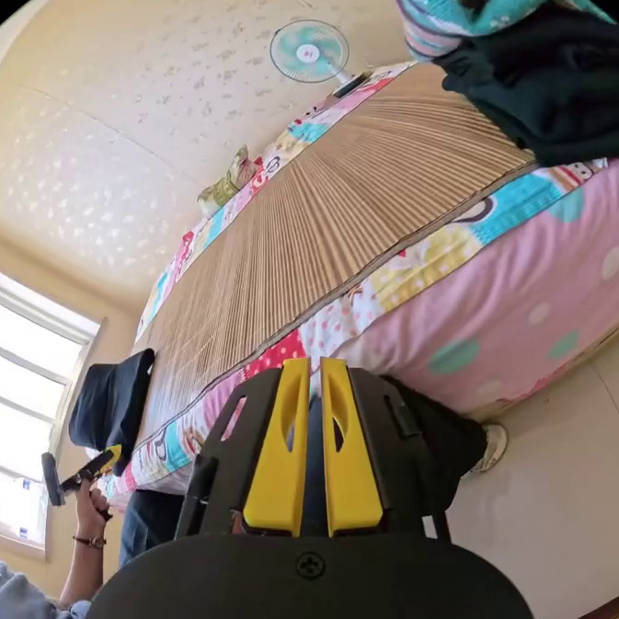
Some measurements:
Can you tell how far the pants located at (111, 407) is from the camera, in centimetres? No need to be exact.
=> 104 centimeters
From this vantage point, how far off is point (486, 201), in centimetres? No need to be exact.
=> 32 centimeters
